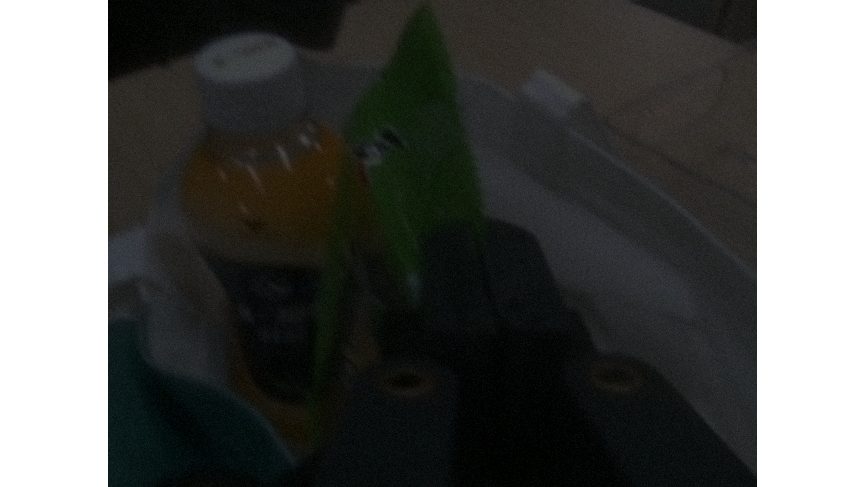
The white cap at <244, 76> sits 178 millimeters from the camera.
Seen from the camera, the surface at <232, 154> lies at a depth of 192 millimeters.
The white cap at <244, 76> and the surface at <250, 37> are 23 millimeters apart.
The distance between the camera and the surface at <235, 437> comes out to 197 millimeters.
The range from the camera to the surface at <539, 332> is 78 millimeters.
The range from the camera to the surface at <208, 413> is 198 millimeters.
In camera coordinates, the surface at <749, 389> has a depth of 200 millimeters.
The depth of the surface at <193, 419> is 208 millimeters.
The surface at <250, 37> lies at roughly 194 millimeters from the camera.
